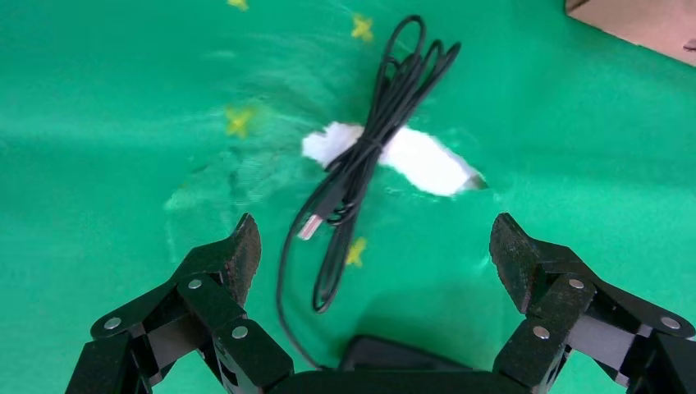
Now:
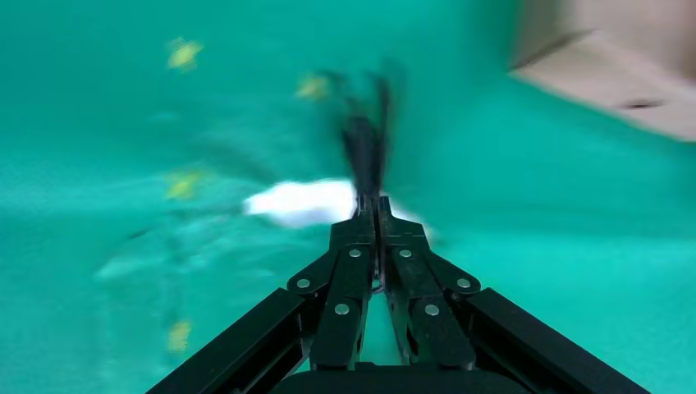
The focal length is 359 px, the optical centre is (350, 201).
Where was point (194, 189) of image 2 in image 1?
[250, 126]
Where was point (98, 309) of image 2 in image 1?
[165, 237]
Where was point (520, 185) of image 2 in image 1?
[571, 133]
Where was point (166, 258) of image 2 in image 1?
[225, 191]
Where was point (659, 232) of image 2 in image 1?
out of view
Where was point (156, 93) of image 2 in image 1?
[214, 32]
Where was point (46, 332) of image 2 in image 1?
[120, 256]
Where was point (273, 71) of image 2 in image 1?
[325, 12]
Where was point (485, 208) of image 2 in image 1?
[534, 155]
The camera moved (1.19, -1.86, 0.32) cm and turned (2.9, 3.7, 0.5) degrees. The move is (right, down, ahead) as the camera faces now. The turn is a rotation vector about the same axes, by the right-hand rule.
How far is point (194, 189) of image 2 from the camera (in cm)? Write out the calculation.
In image 1: (250, 126)
Lens distortion: small
With the camera's turn undone = (250, 126) rotated by (-2.9, -3.7, -0.5) degrees = (225, 144)
Parallax in y = 144 - 189 = -45 px
Pixels from centre = 144 - 201 = -57 px
Depth = (focal length × move down - pixels from centre × move ahead) / parallax = (359 × (-1.86) - (-57) × 0.32) / (-45) = (-667.74 - (-18.24)) / (-45) = -649.5 / (-45) = 14.4 cm
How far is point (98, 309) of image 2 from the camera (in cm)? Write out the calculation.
In image 1: (165, 237)
Lens distortion: small
With the camera's turn undone = (165, 237) rotated by (-2.9, -3.7, -0.5) degrees = (134, 259)
Parallax in y = 259 - 309 = -50 px
Pixels from centre = 259 - 201 = 58 px
Depth = (focal length × move down - pixels from centre × move ahead) / parallax = (359 × (-1.86) - 58 × 0.32) / (-50) = (-667.74 - 18.56) / (-50) = -686.3 / (-50) = 13.7 cm
